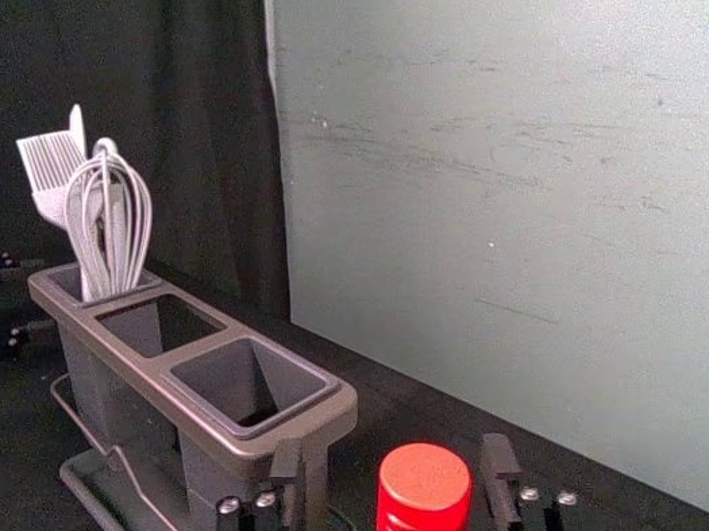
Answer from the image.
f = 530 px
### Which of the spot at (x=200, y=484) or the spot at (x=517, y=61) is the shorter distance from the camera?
the spot at (x=200, y=484)

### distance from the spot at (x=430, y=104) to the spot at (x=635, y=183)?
~296mm

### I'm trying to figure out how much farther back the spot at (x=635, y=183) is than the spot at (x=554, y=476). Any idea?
~217mm

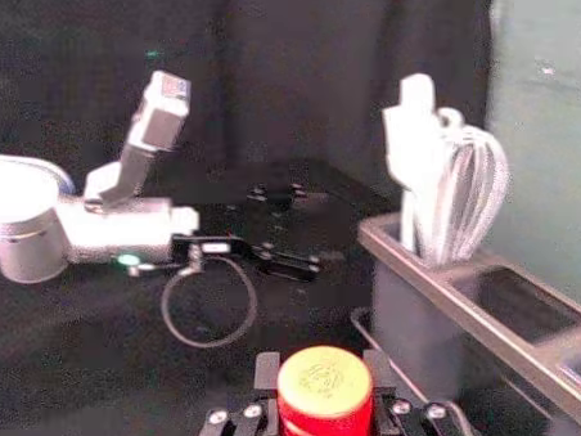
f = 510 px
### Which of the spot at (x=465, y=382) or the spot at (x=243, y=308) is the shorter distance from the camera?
the spot at (x=465, y=382)

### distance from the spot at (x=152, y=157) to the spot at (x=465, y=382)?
~321mm

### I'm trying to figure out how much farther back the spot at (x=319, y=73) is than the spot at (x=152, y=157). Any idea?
~517mm

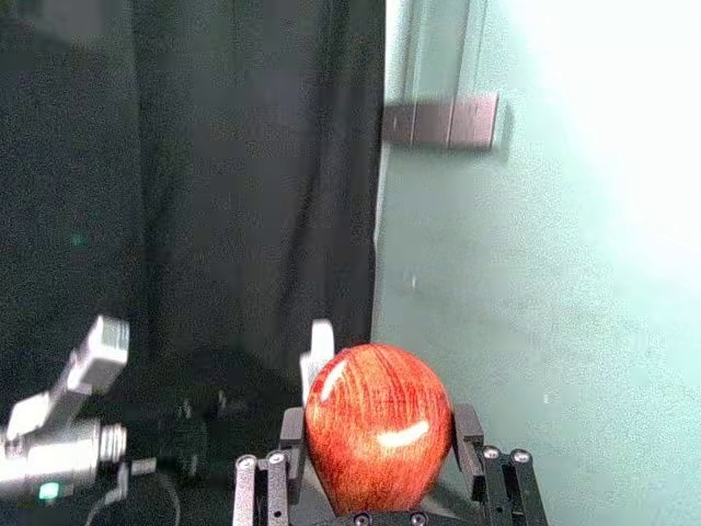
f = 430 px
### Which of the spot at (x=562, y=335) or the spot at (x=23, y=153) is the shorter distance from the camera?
the spot at (x=23, y=153)

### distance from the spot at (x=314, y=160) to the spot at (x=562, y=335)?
~594mm

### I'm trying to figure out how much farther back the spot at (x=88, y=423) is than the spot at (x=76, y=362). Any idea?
~69mm

